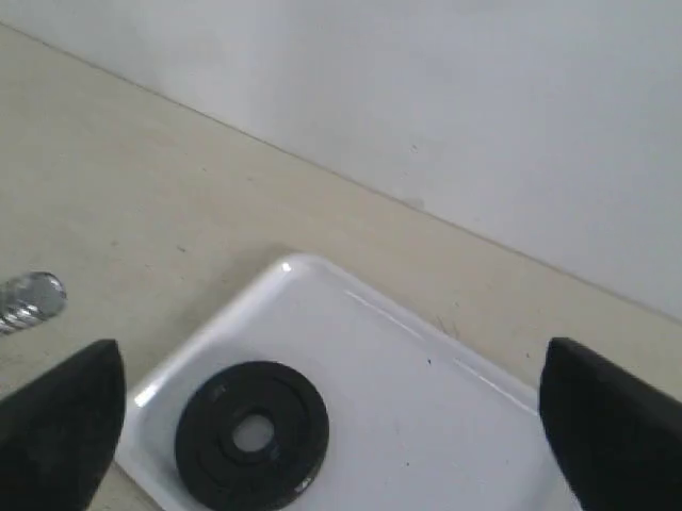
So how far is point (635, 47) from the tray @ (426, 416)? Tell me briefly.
Straight-line distance, point (635, 47) to the tray @ (426, 416): 26.1 centimetres.

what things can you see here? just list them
white tray, black ring-shaped disc, shiny ridged metal object, dark gripper fingers

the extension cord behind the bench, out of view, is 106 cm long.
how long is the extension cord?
106 cm

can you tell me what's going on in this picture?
a gripper's view looks down at a beige surface holding a white tray with a round black disc in it, and a shiny metal object sits off to the left.

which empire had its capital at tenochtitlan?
the aztec empire had its capital at tenochtitlan.

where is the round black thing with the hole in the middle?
it's in the white tray.

